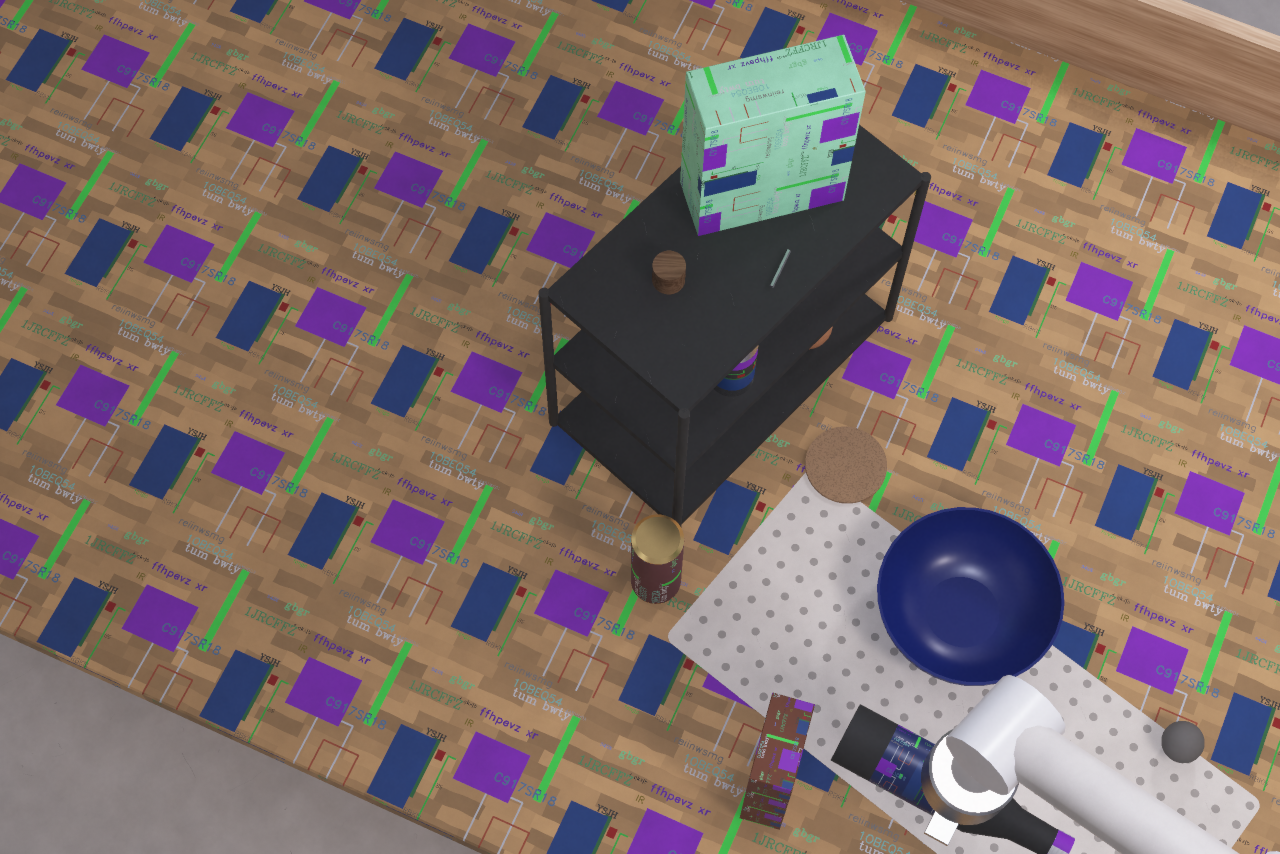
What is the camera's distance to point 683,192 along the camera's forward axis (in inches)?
79.59

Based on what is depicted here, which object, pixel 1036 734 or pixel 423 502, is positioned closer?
pixel 1036 734

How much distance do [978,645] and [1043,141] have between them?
62.2cm

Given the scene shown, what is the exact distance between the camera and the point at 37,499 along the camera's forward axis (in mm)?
2225

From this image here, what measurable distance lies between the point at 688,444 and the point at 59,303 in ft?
2.47

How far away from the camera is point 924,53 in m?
2.46

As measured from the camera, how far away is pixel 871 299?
2315 mm

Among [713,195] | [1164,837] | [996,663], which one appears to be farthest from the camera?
[996,663]

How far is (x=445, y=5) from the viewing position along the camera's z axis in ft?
8.13

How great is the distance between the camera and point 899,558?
2171 mm

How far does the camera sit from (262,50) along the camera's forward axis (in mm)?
2450

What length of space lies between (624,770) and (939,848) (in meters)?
0.33

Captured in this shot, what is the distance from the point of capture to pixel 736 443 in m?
2.25

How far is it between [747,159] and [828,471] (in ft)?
1.53

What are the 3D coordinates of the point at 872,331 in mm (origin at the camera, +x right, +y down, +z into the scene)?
(258, -106, 2305)

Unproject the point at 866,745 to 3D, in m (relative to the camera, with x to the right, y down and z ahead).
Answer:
(0.210, 0.295, 1.919)

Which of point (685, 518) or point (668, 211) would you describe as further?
point (685, 518)

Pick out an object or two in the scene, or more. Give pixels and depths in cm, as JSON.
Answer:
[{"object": "box", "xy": [776, 760], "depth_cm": 194.6}, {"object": "ball", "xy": [1182, 742], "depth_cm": 208.8}]
